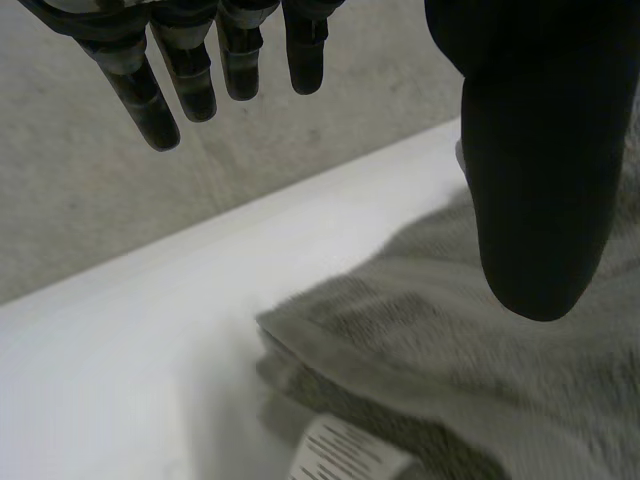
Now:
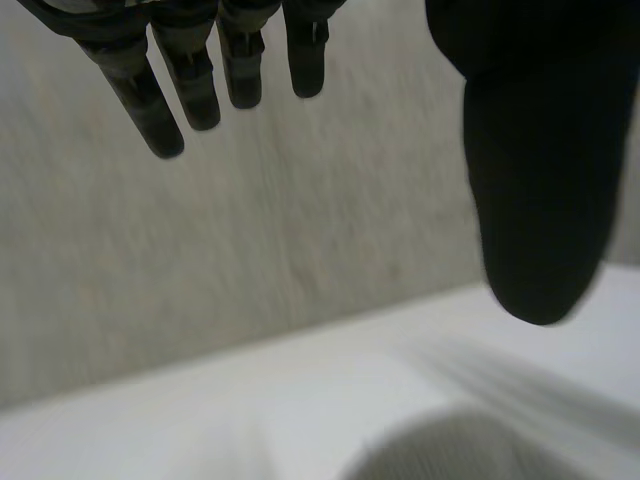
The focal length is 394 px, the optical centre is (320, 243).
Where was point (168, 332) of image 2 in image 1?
[84, 230]
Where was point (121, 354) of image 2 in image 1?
[37, 260]
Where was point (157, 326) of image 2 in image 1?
[70, 225]
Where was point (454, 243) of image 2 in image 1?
[372, 100]
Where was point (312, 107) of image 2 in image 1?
out of view
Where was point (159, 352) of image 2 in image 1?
[80, 252]
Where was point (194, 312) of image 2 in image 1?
[108, 205]
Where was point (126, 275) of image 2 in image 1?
[16, 174]
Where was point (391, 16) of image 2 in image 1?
out of view
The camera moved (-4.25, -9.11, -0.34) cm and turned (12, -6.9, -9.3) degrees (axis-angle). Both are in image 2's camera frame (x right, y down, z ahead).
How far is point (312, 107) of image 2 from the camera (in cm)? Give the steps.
Match in image 1: out of view, so can't triangulate
Depth ≈ 68.9 cm
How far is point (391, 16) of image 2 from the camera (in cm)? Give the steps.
Match in image 1: out of view, so can't triangulate
Depth ≈ 71.9 cm
